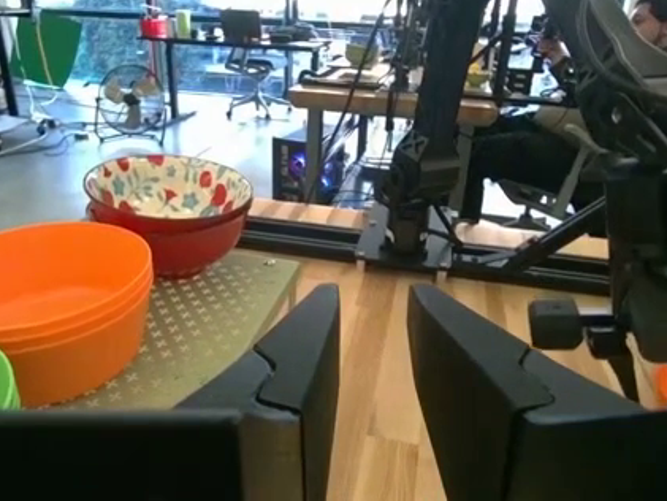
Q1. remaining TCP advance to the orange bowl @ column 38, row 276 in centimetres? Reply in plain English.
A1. The forward distance from the fingertips along the tool axis to the orange bowl @ column 38, row 276 is 19.3 centimeters.

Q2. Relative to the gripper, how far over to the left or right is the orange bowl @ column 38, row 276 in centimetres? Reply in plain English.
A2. The side-to-side move that centers the gripper on the orange bowl @ column 38, row 276 is 19.4 centimeters to the left.

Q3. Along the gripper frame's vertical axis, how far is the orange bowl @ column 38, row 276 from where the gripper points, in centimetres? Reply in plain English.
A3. The up/down move of the end effector in its own frame that lines it up with the orange bowl @ column 38, row 276 is 8.7 centimeters down.

